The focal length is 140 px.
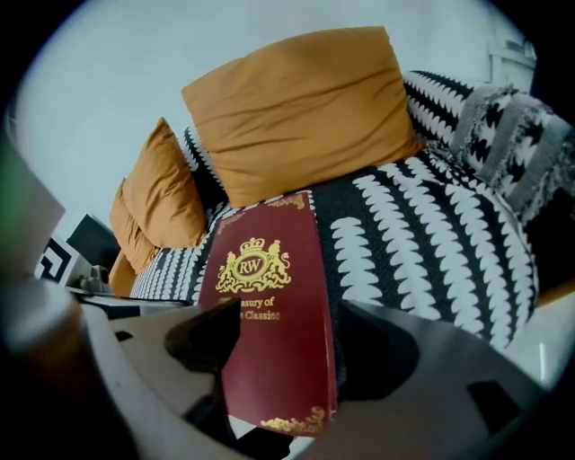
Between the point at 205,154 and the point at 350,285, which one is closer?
the point at 350,285

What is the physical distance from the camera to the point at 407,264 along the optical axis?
0.415ft

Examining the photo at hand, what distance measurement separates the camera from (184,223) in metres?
0.313

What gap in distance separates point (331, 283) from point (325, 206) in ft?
0.432

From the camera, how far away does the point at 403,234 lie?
14.6cm

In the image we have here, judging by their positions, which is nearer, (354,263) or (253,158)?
(354,263)

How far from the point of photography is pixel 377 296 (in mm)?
124

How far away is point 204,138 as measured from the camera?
0.256 m

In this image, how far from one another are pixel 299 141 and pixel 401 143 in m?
0.210

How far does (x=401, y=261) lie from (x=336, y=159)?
0.207 metres

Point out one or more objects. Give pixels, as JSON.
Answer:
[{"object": "book", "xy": [270, 306]}]

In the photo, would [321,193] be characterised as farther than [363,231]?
Yes

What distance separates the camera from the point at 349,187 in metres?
0.229

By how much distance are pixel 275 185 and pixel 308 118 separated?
0.150m

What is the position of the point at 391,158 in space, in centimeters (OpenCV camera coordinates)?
(21.0, -15.3, 21.7)

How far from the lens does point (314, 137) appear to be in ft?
0.722

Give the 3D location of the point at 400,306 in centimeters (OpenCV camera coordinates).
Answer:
(11.8, 7.7, 10.9)

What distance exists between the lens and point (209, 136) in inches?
9.66
